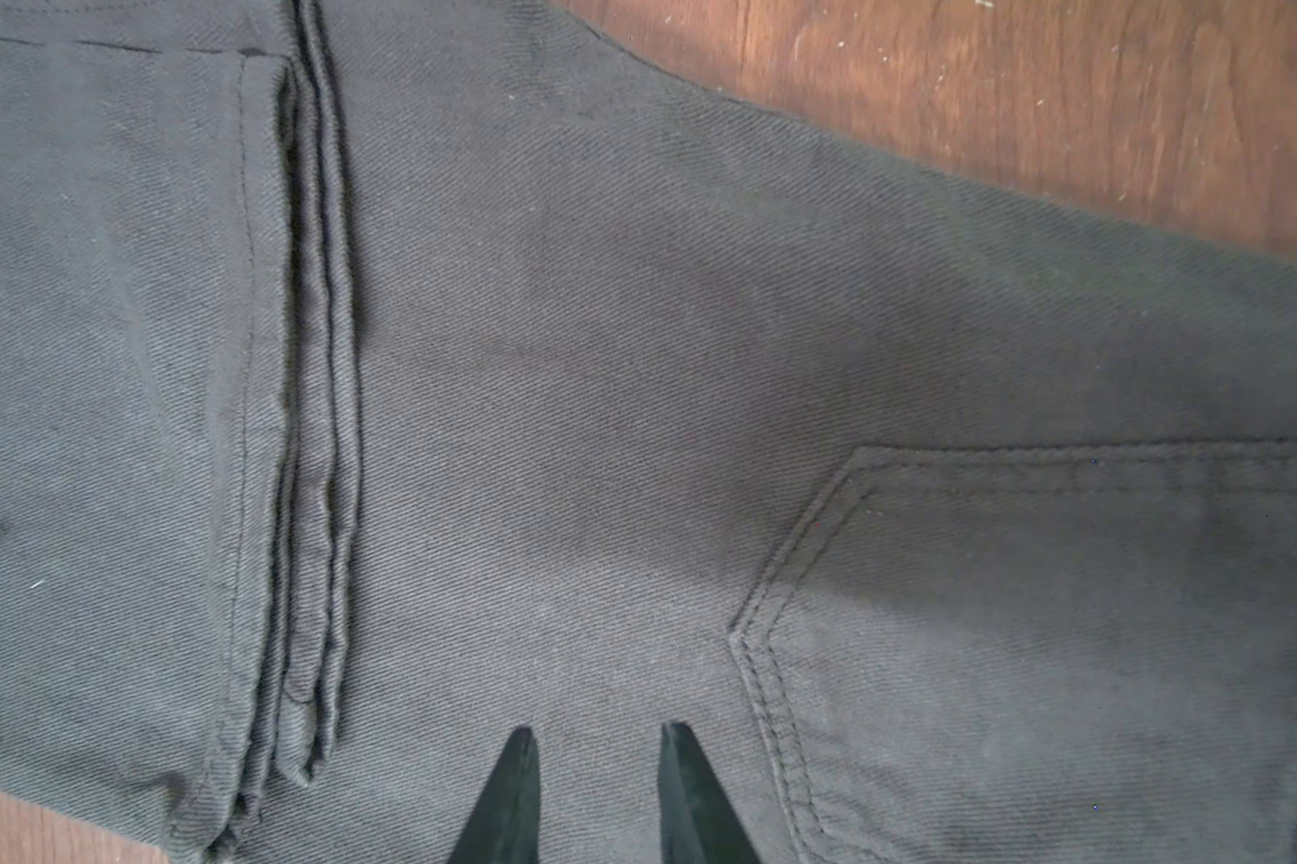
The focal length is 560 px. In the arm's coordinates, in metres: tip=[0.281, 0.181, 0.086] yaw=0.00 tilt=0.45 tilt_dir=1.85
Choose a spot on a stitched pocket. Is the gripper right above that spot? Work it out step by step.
Stitched pocket: pixel (1086, 686)
Going straight down, the gripper lands at: (627, 621)
Offset right in the image ~ 0.119 m
Offset up in the image ~ -0.011 m
Image right, in the arm's axes = (cos(yaw), sin(yaw)) = (cos(0.00), sin(0.00)) = (1.000, 0.000)
Image up, in the arm's axes = (-sin(yaw), cos(yaw)) = (0.000, 1.000)
Move = offset right * image right + offset up * image up = 0.119 * (1.000, 0.000) + (-0.011) * (0.000, 1.000) = (0.119, -0.011) m
Goal = tip + move = (0.281, 0.181) + (0.119, -0.011) = (0.400, 0.170) m
Distance to move = sqrt(0.119**2 + (-0.011)**2) = 0.120 m
Lined up (within 0.02 m)? 0.120 >= 0.02, so no
